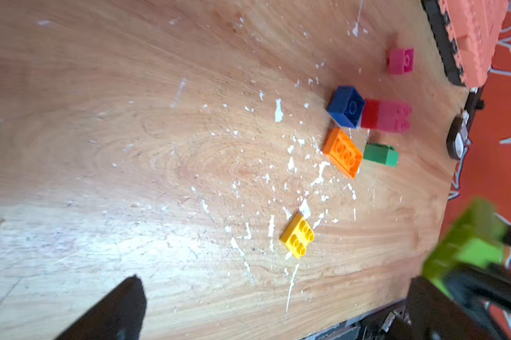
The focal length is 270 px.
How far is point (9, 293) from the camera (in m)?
0.139
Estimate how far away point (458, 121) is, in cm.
60.2
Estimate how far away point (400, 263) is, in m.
0.512
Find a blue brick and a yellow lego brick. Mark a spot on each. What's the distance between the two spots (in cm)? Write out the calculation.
Blue brick: pixel (346, 107), depth: about 28.0 cm
Yellow lego brick: pixel (298, 236), depth: about 27.7 cm
Difference across the image: about 13.4 cm
Depth difference = 28.0 - 27.7 = 0.3 cm
Distance = sqrt(difference across the image^2 + depth difference^2) = sqrt(13.4^2 + 0.3^2) = 13.4 cm
